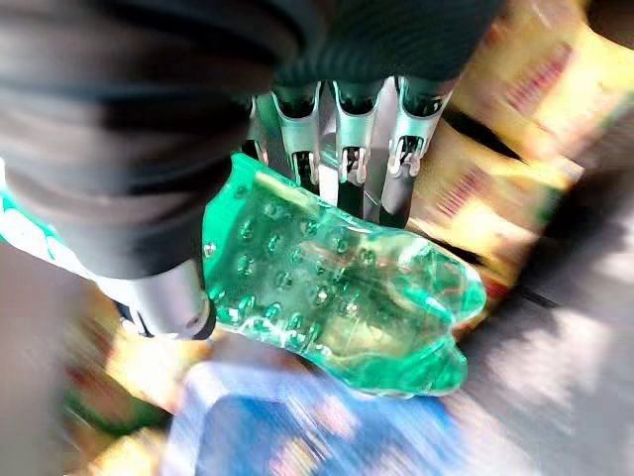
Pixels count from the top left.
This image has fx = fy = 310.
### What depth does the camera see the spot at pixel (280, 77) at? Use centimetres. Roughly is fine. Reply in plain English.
The distance between the lens and the spot at pixel (280, 77) is 7 centimetres.

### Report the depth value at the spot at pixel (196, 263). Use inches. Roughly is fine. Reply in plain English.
From the lens, the spot at pixel (196, 263) is about 3 inches away.

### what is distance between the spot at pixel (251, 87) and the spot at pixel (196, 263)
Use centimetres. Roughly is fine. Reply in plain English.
The distance separating the spot at pixel (251, 87) and the spot at pixel (196, 263) is roughly 5 centimetres.

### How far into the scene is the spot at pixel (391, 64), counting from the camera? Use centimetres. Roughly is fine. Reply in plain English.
From the lens, the spot at pixel (391, 64) is about 8 centimetres away.

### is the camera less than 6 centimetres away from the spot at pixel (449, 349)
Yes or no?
no

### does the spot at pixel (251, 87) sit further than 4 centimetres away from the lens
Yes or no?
yes

